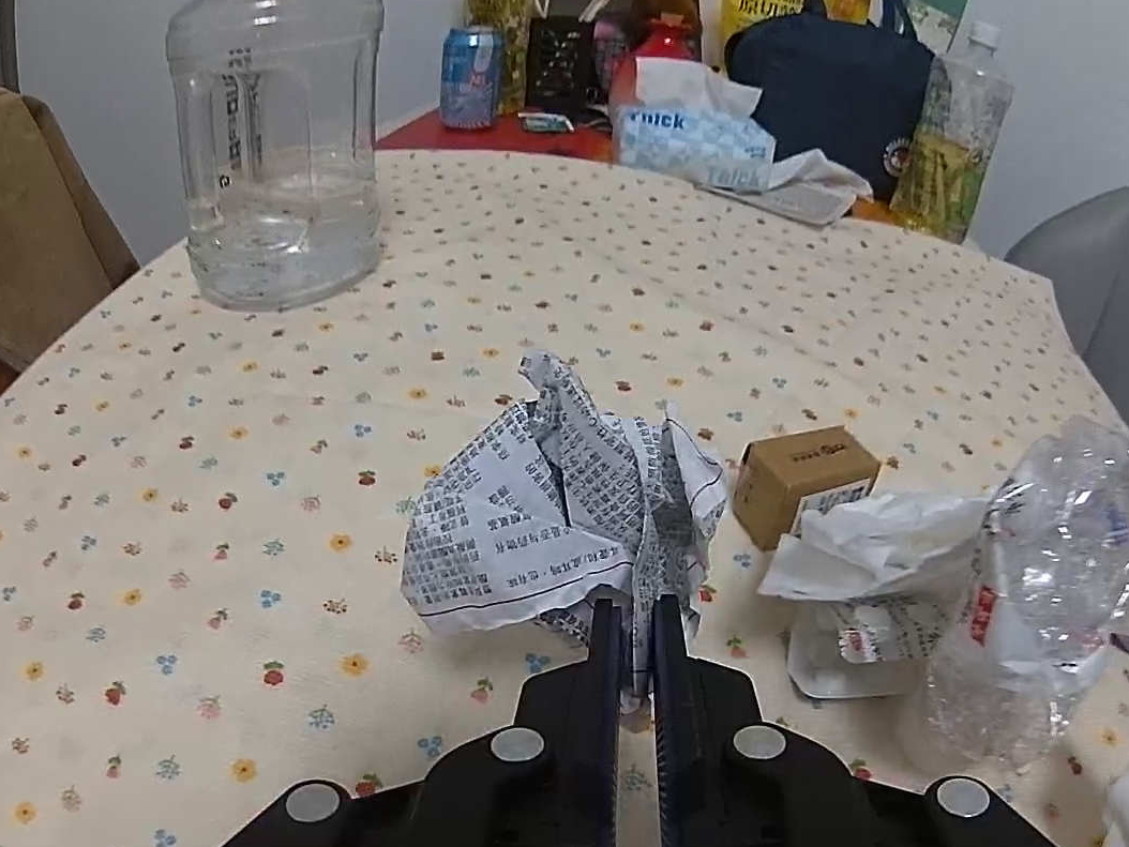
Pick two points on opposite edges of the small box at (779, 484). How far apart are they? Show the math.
True size ≈ 5.5 cm
Edge pixels: (732, 515), (853, 436)
Size in the image = sqrt((853 - 732)^2 + (515 - 436)^2) = 145 px
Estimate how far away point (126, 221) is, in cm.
103.8
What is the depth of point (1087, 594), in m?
0.138
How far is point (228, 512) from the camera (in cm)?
20.9
